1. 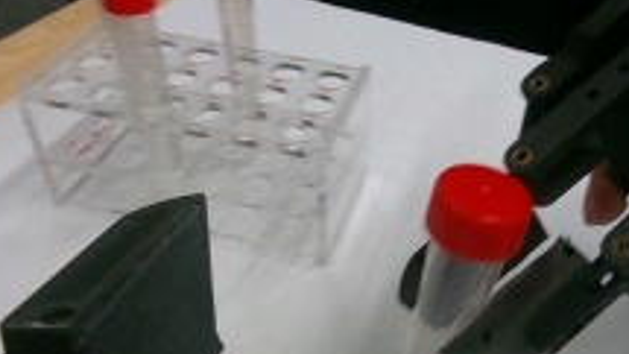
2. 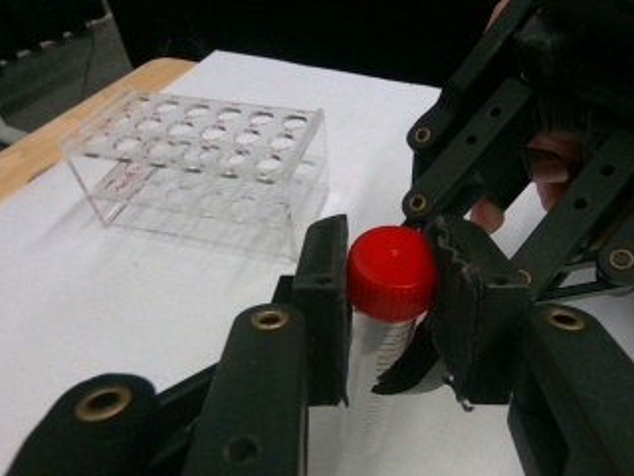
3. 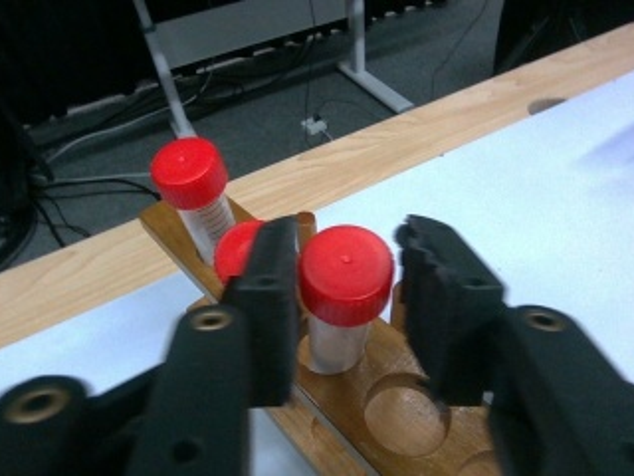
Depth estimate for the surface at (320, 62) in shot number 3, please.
195.9 centimetres

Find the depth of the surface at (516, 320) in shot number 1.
13.9 centimetres

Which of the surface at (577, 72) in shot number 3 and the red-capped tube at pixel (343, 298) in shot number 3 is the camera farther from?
the surface at (577, 72) in shot number 3

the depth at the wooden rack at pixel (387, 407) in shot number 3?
10.4 centimetres

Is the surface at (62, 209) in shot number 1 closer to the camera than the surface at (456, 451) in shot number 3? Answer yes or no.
no

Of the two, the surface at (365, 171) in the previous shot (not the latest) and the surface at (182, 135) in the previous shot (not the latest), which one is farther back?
the surface at (365, 171) in the previous shot (not the latest)

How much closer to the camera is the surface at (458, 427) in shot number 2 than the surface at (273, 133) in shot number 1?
8.5 centimetres

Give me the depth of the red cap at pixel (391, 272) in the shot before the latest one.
9.4 centimetres

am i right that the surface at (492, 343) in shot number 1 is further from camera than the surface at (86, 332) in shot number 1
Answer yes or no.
yes

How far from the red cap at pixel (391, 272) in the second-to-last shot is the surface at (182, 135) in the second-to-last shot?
23.3 centimetres

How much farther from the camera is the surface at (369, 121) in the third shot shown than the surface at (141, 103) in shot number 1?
123.0 centimetres

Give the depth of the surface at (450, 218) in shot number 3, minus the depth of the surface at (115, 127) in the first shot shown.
-5.3 centimetres

